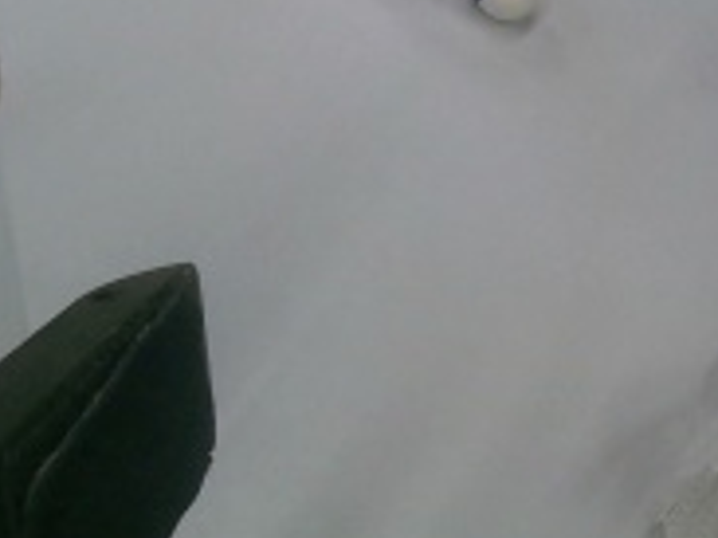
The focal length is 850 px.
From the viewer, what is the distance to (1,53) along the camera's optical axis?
12.65 inches

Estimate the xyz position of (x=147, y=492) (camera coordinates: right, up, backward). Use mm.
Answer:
(-19, -20, -81)

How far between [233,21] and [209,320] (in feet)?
0.408

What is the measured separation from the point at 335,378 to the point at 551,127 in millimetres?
133

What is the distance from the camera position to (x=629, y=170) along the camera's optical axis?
32.1 cm

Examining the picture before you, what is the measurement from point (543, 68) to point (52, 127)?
184 millimetres

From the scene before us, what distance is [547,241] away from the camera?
303 mm

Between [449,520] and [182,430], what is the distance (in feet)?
0.612

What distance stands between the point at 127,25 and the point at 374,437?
0.181 m

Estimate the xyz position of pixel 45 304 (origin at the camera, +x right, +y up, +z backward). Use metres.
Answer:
(-0.095, -0.011, -0.280)

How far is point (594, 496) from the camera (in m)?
0.263

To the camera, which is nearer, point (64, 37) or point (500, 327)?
point (500, 327)

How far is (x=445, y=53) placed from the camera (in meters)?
0.339

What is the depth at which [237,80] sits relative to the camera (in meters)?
0.324

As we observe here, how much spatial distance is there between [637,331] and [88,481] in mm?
248

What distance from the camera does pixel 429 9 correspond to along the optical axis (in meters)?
0.349

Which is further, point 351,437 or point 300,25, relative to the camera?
point 300,25

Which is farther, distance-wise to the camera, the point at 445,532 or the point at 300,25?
the point at 300,25

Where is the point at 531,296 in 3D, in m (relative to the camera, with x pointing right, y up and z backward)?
(0.061, -0.010, -0.293)

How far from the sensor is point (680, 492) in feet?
0.866

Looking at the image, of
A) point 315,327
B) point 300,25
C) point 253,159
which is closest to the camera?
point 315,327

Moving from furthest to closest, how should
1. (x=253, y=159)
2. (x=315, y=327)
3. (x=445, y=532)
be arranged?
(x=253, y=159)
(x=315, y=327)
(x=445, y=532)

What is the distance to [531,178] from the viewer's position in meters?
0.315
